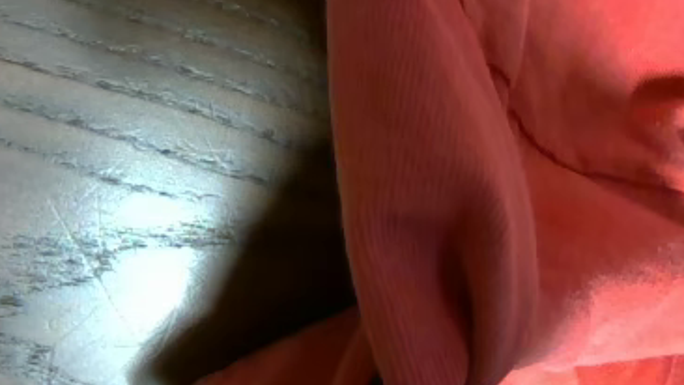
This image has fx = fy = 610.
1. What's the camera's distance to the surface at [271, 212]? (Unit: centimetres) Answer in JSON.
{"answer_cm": 14.5}
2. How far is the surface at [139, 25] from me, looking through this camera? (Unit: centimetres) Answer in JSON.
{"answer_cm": 11.9}
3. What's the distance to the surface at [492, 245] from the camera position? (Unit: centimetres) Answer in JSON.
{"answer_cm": 9.9}
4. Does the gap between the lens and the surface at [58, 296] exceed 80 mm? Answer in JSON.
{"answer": true}
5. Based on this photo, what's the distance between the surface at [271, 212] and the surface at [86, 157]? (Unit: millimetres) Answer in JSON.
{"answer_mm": 40}
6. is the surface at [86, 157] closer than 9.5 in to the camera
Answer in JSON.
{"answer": true}
